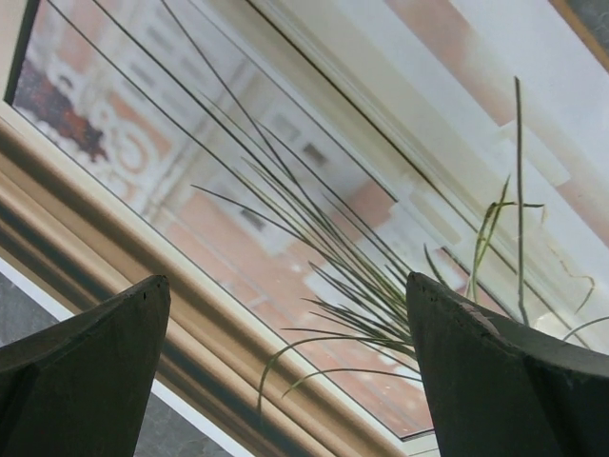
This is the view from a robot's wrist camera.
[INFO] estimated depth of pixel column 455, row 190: 0.146 meters
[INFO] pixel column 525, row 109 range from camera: 0.126 meters
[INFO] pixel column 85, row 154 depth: 0.189 meters
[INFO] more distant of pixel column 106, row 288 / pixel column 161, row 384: pixel column 161, row 384
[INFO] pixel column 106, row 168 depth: 0.190 meters
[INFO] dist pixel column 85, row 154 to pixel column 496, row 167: 0.175 meters
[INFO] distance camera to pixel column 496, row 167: 0.138 meters
